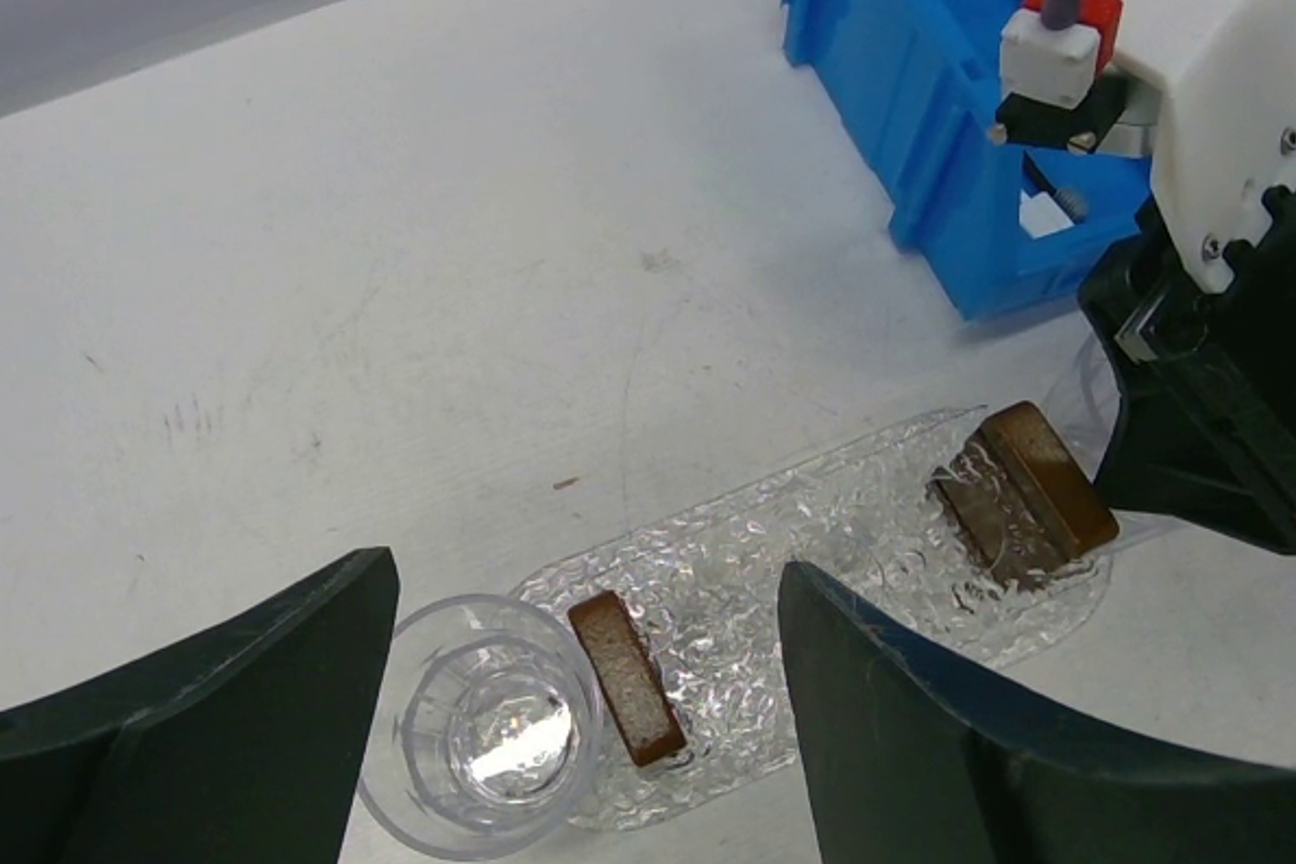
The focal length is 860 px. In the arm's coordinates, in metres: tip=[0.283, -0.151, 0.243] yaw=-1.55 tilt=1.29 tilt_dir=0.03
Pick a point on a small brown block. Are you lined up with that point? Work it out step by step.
Small brown block: at (628, 675)
Spot straight below the gripper: (616, 704)
Error right in the image ≈ 0.004 m
Error up in the image ≈ 0.010 m
Image right, in the arm's axes = (cos(yaw), sin(yaw)) = (cos(-1.55), sin(-1.55)) = (0.021, -1.000)
Image up, in the arm's axes = (-sin(yaw), cos(yaw)) = (1.000, 0.021)
Move = error right × image right + error up × image up = 0.004 × (0.021, -1.000) + 0.010 × (1.000, 0.021) = (0.010, -0.004) m
New position = tip + move = (0.283, -0.151) + (0.010, -0.004) = (0.293, -0.155) m
Distance to move = √(0.010² + (-0.004)²) = 0.011 m
Lined up (within 0.02 m)? 0.011 < 0.02, so yes
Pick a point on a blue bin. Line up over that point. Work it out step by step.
Blue bin: at (894, 22)
Spot straight below the gripper: (616, 704)
Error right in the image ≈ 0.120 m
Error up in the image ≈ 0.292 m
Image right, in the arm's axes = (cos(yaw), sin(yaw)) = (cos(-1.55), sin(-1.55)) = (0.021, -1.000)
Image up, in the arm's axes = (-sin(yaw), cos(yaw)) = (1.000, 0.021)
Move = error right × image right + error up × image up = 0.120 × (0.021, -1.000) + 0.292 × (1.000, 0.021) = (0.295, -0.114) m
New position = tip + move = (0.283, -0.151) + (0.295, -0.114) = (0.578, -0.265) m
Distance to move = √(0.295² + (-0.114)²) = 0.316 m
Already lined up (within 0.02 m)? 0.316 ≥ 0.02, so no
